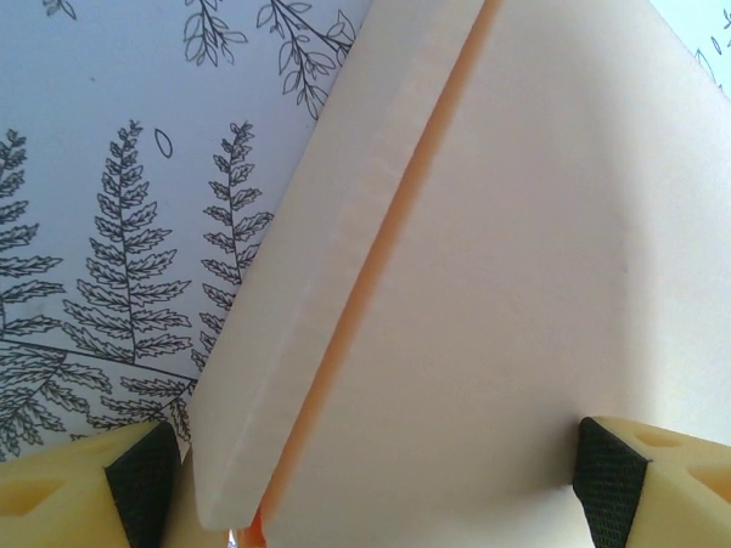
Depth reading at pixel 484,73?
7.4 cm
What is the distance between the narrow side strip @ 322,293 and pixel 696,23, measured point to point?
15.7 cm
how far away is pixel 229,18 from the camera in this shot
8.7 cm
